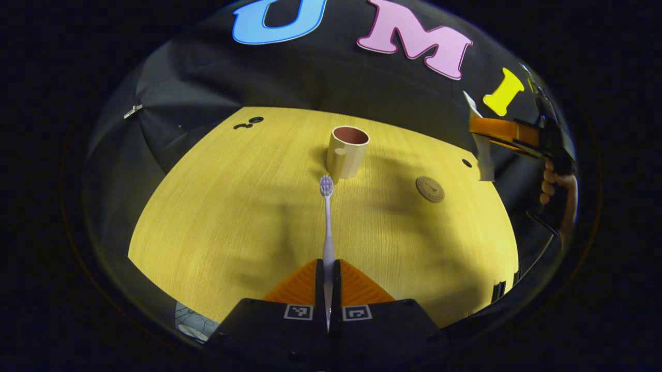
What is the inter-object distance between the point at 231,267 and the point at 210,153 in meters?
0.334

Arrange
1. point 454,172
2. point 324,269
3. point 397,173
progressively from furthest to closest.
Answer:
point 454,172 > point 397,173 > point 324,269

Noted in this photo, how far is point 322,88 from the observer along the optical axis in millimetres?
445

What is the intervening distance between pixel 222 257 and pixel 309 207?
182 millimetres

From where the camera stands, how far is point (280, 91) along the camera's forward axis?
466 millimetres

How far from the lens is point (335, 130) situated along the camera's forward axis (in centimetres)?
32.2

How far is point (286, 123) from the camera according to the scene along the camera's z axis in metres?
0.482

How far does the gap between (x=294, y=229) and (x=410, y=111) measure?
1.863 ft

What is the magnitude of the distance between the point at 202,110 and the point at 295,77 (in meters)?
0.395

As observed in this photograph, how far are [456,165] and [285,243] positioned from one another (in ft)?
2.077

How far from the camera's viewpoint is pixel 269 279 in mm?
197

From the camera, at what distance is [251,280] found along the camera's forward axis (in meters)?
0.188

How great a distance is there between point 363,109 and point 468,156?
56.9 cm

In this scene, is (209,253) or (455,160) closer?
(209,253)

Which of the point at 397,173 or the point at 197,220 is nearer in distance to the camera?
the point at 197,220

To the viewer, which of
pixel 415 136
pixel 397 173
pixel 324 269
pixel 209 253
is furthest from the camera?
pixel 415 136

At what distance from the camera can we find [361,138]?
33.1 cm

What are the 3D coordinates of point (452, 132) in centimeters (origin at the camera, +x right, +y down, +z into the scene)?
(50.5, -27.2, 50.5)

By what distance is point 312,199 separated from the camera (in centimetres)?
30.5

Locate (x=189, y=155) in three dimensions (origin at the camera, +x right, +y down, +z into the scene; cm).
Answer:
(-39.4, -11.2, 33.1)

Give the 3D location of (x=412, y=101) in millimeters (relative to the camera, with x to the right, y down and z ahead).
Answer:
(279, -343, 431)

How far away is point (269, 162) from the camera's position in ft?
1.162

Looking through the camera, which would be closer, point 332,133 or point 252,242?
point 252,242
